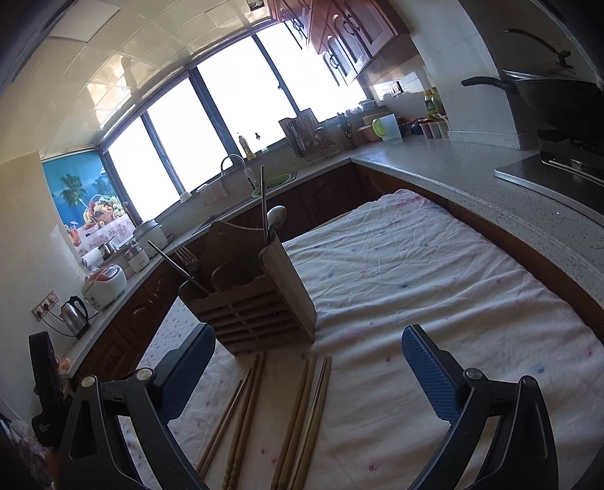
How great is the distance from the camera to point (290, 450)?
0.170 m

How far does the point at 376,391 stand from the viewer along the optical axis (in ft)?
0.647

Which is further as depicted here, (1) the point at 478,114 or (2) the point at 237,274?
(1) the point at 478,114

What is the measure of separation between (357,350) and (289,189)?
119.9cm

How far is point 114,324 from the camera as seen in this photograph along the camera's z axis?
0.874 metres

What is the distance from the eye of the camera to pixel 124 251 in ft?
5.156

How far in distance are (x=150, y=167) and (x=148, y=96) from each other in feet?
2.578

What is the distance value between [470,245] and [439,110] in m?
0.949

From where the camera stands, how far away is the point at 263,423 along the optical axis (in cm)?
21.3

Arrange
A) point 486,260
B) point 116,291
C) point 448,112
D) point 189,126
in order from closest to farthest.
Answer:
point 486,260, point 448,112, point 116,291, point 189,126

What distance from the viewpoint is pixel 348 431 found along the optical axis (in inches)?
6.77

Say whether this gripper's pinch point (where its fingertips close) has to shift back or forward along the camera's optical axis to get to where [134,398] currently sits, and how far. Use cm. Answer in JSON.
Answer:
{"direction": "back", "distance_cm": 8.2}

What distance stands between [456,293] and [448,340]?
0.236 feet

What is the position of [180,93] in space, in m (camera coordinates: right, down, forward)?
(-1.218, -1.594, 1.561)

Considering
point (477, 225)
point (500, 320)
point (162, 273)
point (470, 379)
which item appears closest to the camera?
point (470, 379)

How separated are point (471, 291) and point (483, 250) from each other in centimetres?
8.8

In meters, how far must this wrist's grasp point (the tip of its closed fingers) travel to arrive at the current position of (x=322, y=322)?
0.199

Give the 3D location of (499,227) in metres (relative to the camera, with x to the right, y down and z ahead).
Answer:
(0.290, -0.047, 0.259)

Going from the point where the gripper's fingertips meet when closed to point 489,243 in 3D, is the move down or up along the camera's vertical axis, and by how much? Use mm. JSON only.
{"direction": "up", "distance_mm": 60}

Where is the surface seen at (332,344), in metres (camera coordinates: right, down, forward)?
(0.032, 0.108, 0.278)

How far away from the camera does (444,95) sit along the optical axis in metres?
0.561

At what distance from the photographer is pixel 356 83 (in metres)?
1.568

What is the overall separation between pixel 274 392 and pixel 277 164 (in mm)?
1765

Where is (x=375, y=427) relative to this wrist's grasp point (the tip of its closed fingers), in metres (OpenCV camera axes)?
(0.061, 0.117, 0.035)

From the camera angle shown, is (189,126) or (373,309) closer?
(373,309)

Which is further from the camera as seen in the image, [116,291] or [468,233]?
[116,291]

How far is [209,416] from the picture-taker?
0.794 feet
